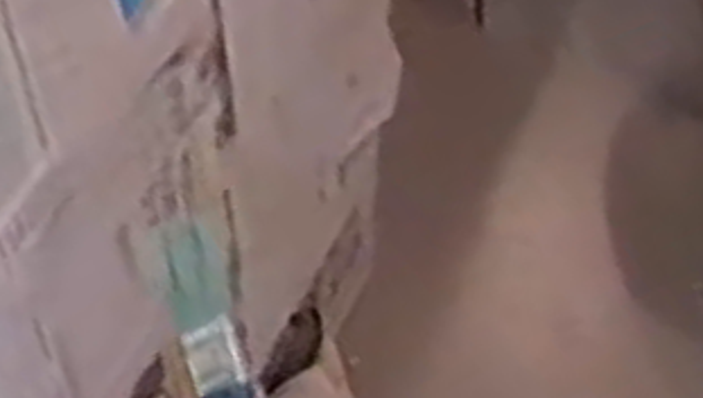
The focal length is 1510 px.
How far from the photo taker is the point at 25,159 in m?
0.806

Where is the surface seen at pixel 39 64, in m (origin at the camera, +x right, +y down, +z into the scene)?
(-0.160, -0.069, 0.777)

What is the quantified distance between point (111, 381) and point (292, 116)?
0.854ft

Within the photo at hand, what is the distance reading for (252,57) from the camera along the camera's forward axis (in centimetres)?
106.3

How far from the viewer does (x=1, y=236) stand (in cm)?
82.3

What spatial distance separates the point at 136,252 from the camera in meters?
1.018

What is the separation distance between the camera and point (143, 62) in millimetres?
900

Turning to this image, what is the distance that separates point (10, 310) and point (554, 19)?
1.266m

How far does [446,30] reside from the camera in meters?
2.056

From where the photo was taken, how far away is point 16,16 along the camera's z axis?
2.421ft

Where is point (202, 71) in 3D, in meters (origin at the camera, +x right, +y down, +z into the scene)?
(-0.099, -0.085, 1.001)

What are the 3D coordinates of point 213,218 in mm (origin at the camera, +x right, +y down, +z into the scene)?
(-103, 14, 1137)

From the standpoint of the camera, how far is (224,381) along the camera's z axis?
0.618 m

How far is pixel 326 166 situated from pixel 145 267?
0.352m

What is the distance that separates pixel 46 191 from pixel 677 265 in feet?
3.581

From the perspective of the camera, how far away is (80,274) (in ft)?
3.091
